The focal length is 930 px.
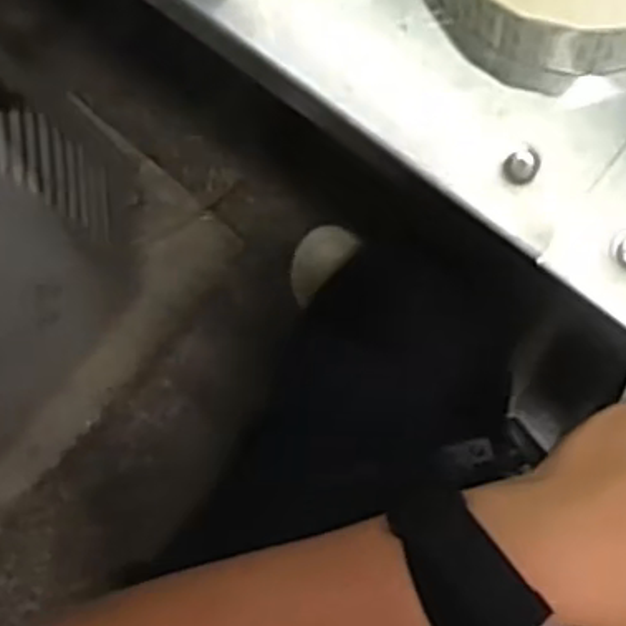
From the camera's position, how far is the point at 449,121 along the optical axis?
0.405 m

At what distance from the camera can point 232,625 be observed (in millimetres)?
317

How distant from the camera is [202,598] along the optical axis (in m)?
0.328

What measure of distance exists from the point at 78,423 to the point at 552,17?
89.0 cm

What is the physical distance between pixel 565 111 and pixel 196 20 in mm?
166

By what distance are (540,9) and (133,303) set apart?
82.6cm

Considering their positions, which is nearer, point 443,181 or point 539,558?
point 539,558

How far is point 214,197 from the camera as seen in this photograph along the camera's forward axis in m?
1.158

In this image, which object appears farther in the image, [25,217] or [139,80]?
[139,80]

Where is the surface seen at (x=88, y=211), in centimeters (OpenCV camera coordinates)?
(-22.7, -10.2, 97.6)

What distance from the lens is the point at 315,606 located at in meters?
0.313

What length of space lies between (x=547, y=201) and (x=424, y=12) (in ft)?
0.326

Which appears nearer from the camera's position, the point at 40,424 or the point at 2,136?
the point at 2,136

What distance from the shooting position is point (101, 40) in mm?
1241

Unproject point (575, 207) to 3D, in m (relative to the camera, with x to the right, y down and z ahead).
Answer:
(0.111, -0.044, 0.395)

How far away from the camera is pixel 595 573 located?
0.295 m

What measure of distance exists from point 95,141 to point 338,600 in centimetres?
91.9

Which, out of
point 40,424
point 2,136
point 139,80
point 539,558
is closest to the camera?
point 539,558

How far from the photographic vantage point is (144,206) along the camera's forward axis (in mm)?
1123

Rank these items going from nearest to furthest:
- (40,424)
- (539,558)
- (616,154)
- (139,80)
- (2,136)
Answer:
(539,558) < (616,154) < (2,136) < (40,424) < (139,80)

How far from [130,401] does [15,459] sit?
0.149 meters

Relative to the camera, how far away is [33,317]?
36.98 inches

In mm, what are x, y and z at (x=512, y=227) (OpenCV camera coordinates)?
(84, -36, 395)
